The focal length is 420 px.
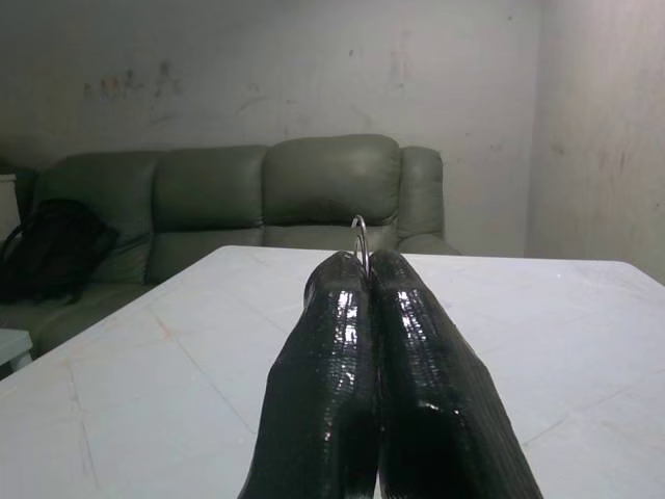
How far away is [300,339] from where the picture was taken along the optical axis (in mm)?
68

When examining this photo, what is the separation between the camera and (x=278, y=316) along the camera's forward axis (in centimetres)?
56.6

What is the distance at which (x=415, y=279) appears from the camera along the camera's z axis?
83mm

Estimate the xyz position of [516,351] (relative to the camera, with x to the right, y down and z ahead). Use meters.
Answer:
(0.198, 0.122, 0.451)

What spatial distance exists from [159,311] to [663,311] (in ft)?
2.20

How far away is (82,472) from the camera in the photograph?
1.031ft

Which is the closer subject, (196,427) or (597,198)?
(196,427)

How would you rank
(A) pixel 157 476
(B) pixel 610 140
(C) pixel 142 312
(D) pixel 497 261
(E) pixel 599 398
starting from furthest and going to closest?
(B) pixel 610 140, (D) pixel 497 261, (C) pixel 142 312, (E) pixel 599 398, (A) pixel 157 476

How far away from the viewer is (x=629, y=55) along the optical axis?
95.0 centimetres

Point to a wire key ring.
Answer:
(360, 235)

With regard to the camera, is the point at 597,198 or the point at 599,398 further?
the point at 597,198

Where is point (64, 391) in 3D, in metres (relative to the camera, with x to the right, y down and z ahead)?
(-0.267, 0.152, 0.416)

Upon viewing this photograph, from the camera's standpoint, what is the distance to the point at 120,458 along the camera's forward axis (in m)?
0.33

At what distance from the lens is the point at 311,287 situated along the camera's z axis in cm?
8.9

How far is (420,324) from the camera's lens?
2.71 inches

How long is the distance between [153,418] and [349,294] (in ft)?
1.21

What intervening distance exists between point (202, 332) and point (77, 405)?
16.1cm

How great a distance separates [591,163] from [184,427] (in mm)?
1204
